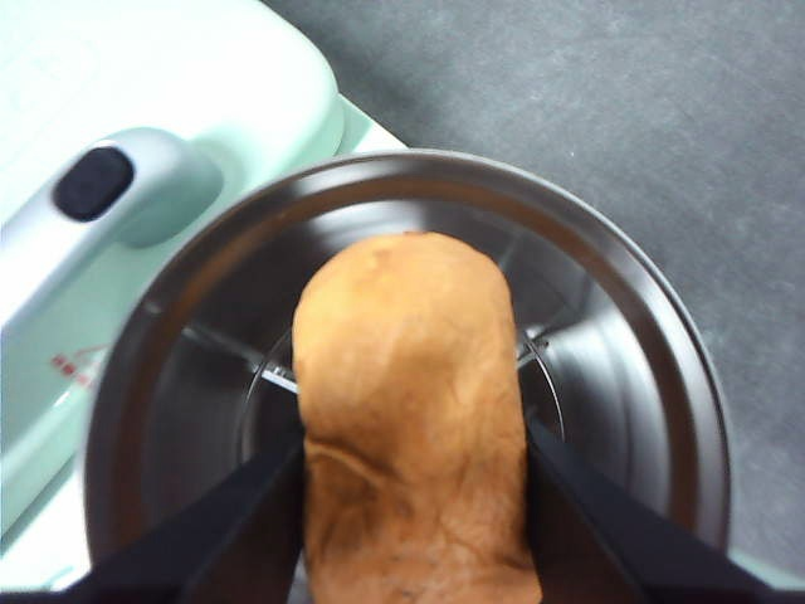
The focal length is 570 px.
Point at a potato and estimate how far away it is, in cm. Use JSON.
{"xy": [409, 403], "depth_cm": 8.8}
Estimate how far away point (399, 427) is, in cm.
8.8
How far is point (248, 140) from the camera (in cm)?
19.5
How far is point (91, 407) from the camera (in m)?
0.133
